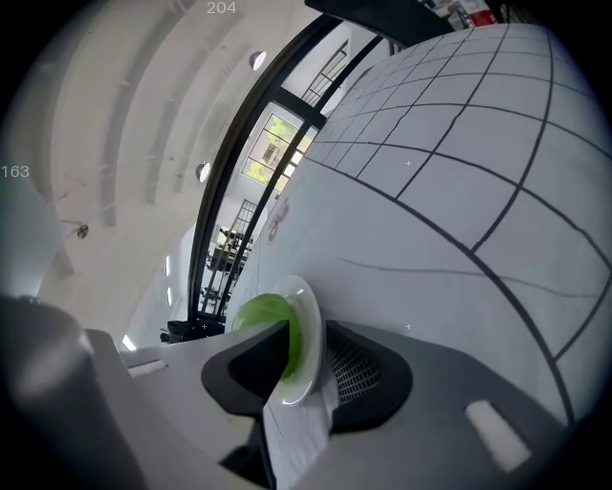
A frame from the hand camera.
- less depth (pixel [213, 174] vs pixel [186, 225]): pixel [213, 174]
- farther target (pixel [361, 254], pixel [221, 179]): pixel [221, 179]
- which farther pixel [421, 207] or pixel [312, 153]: pixel [312, 153]
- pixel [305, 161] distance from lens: 359 millimeters
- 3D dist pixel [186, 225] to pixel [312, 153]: 4420 millimeters
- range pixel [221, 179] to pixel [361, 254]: 584 millimeters
